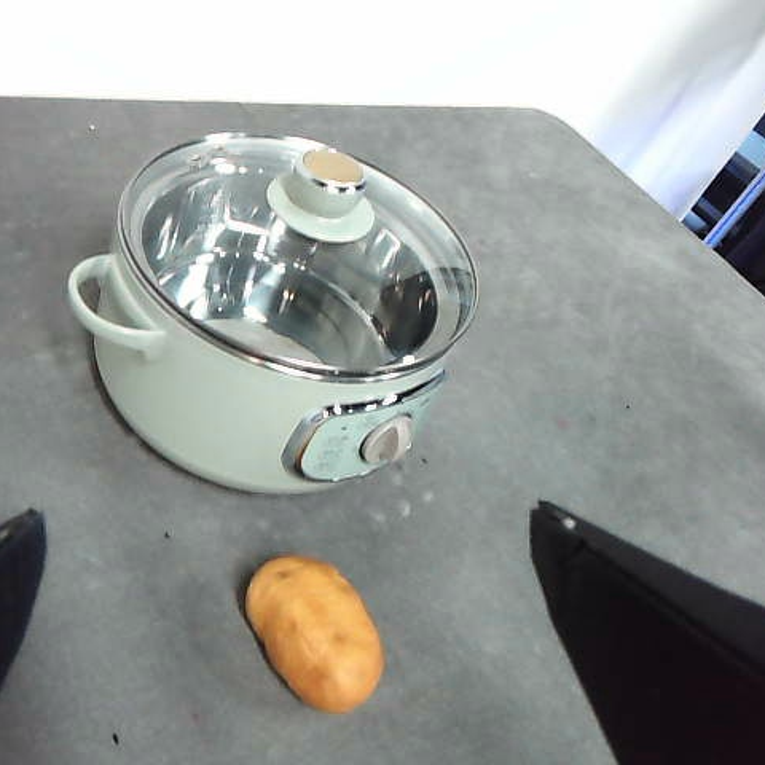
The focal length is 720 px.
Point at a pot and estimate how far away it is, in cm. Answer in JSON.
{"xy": [286, 303], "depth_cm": 57.5}
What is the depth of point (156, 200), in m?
0.470
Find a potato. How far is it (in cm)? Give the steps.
Position in the image: (314, 628)
Opposite edges: (279, 558), (353, 706)
Size in the image = √((353 − 279)² + (706 − 558)²) = 165 px
Actual size ≈ 9.0 cm
Depth = focal length × actual size / size in the image = 720 × 9.0 / 165 = 39.3 cm
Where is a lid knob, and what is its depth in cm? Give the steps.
Position in the image: (317, 198)
Opposite edges: (295, 165), (364, 234)
Size in the image = √((364 − 295)² + (234 − 165)²) = 98 px
Actual size ≈ 6.0 cm
Depth = focal length × actual size / size in the image = 720 × 6.0 / 98 = 44.1 cm
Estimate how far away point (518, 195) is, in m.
0.931
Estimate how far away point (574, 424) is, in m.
0.648
